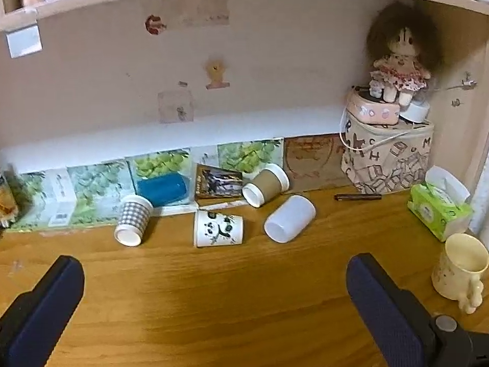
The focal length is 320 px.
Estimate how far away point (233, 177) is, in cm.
68.1
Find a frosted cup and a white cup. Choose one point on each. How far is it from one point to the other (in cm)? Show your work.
Frosted cup: at (297, 212), depth ~ 57.0 cm
White cup: at (215, 228), depth ~ 55.2 cm
Offset in the image plane ~ 15.5 cm
Depth offset = 57.0 - 55.2 = 1.8 cm
Distance = sqrt(offset in the image plane**2 + depth offset**2) = sqrt(15.5**2 + 1.8**2) = 15.6 cm
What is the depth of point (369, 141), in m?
0.62
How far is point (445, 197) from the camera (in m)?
0.52
